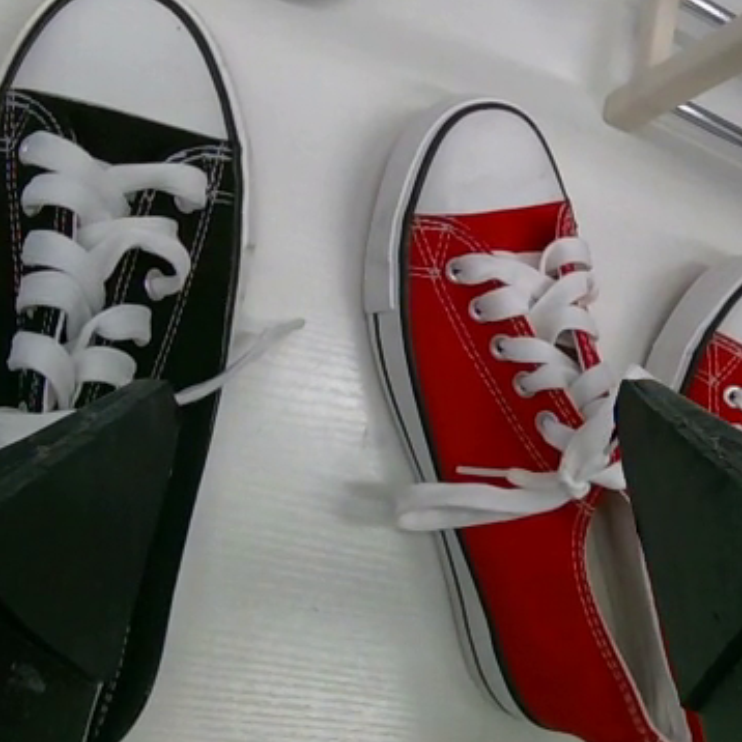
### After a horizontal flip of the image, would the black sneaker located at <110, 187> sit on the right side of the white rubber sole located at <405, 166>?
yes

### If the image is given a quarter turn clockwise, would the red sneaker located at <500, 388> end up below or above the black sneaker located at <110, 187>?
below

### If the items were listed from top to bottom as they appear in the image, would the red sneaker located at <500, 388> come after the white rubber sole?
yes

